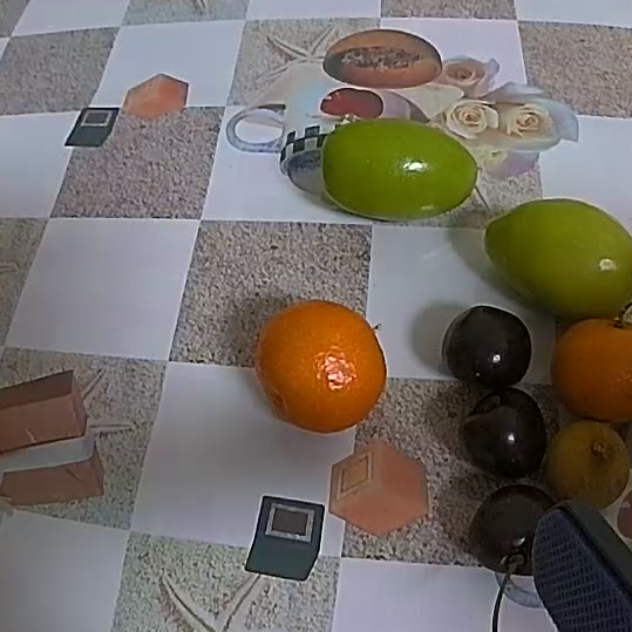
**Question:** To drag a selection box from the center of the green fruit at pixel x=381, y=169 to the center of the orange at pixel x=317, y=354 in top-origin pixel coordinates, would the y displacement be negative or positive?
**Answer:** positive

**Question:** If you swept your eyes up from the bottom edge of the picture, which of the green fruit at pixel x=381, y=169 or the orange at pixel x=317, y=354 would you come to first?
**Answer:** the orange

